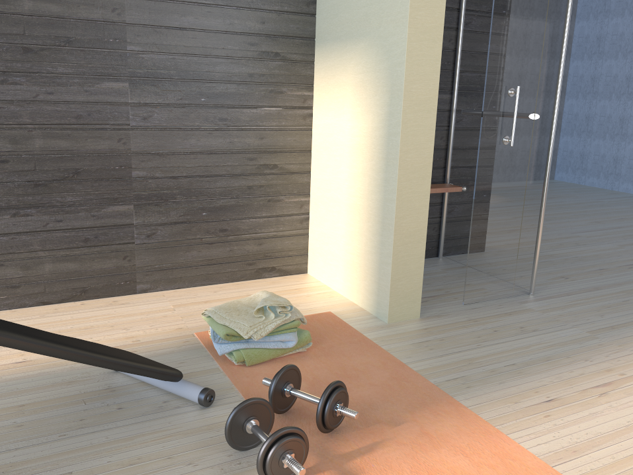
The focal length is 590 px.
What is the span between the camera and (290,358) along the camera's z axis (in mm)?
2482

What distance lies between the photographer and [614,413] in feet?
7.06

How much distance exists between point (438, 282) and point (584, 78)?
5591mm

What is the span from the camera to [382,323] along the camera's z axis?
9.55 feet

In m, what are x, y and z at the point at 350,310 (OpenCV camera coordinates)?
(0.18, 0.38, 3.06)

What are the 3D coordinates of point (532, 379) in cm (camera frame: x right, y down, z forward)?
(88, 58, 238)

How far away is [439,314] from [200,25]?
1.94m

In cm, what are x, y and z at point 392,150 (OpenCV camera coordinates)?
(36, -41, 275)

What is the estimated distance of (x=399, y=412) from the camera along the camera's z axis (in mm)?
2096

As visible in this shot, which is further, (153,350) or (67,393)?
(153,350)

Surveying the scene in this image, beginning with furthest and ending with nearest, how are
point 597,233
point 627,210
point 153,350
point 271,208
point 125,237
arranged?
point 627,210 > point 597,233 > point 271,208 > point 125,237 > point 153,350

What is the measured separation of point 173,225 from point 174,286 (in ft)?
1.16

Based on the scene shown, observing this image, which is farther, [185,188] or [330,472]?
[185,188]

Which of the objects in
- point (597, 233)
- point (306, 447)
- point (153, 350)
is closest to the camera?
point (306, 447)

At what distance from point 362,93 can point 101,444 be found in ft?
6.46

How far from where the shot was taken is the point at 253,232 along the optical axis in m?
3.42

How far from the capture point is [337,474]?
5.73ft

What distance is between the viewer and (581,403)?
2.21 meters

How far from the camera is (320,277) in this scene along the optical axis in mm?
3508

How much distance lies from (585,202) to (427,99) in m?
4.59

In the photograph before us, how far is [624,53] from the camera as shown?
725cm

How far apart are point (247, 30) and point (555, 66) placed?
5.36ft

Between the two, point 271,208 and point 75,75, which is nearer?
point 75,75
